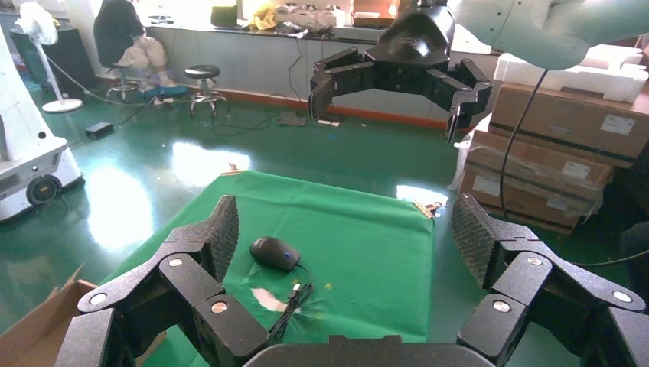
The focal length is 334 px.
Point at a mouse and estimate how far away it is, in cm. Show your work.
Pixel: (274, 253)
Opposite edges: (251, 244), (298, 262)
Size in the image = √((298 − 251)² + (262 − 244)²) = 50 px
Physical size ≈ 10.2 cm
Distance from the camera = focal length × physical size ÷ size in the image = 334 × 10.2 ÷ 50 = 68.1 cm
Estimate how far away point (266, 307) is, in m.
0.596
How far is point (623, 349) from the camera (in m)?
0.078
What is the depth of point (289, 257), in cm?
67.1
